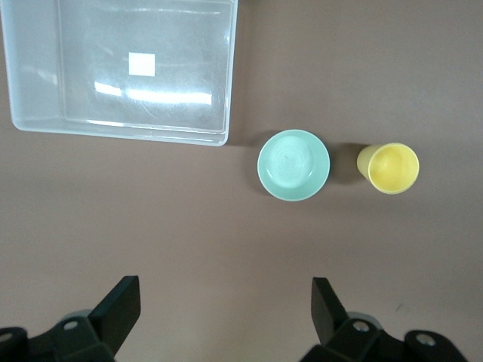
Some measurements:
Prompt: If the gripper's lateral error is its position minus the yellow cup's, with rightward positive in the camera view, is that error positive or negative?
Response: negative

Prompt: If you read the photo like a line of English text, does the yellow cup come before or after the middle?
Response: after

